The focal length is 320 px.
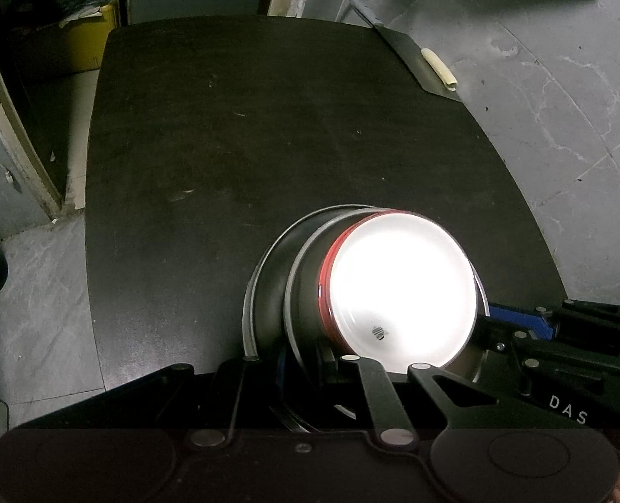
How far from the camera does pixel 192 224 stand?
0.856ft

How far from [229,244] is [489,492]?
249 mm

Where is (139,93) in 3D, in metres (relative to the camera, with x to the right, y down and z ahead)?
(-0.195, -0.184, 0.302)

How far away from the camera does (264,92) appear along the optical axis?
1.149 ft

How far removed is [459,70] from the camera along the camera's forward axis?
380 mm

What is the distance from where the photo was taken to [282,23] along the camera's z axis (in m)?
0.433

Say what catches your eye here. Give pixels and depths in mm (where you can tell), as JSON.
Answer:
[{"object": "dark table", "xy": [255, 141], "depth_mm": 316}, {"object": "white bowl", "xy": [403, 293], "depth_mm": 157}, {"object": "steel bowl", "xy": [303, 288], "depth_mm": 153}, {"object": "wide steel plate", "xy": [263, 297]}]

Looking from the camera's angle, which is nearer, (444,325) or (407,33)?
(444,325)

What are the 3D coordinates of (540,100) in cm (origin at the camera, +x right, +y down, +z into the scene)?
(27.8, -18.4, 28.3)

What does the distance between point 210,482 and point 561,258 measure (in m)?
0.422

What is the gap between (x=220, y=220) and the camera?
0.269 meters

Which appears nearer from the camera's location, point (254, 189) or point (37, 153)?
point (254, 189)

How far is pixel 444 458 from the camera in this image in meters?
0.047

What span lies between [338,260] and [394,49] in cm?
48.9

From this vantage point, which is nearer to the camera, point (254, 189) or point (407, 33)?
point (254, 189)

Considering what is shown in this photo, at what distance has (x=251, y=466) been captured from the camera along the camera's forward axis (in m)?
0.047

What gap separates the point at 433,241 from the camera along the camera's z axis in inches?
6.30

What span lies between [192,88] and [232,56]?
0.088 m
